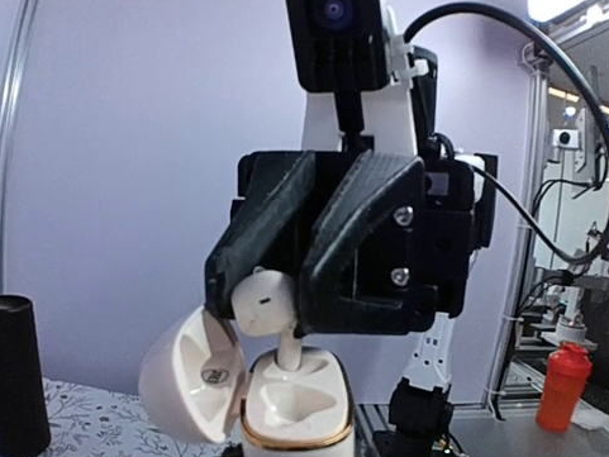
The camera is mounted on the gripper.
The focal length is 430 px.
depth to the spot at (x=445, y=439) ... 64.0 cm.
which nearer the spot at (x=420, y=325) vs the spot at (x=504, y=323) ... The spot at (x=420, y=325).
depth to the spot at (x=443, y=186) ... 16.4 cm.
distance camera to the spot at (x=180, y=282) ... 74.7 cm.
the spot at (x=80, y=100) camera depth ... 71.3 cm.
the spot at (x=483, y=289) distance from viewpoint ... 78.9 cm.
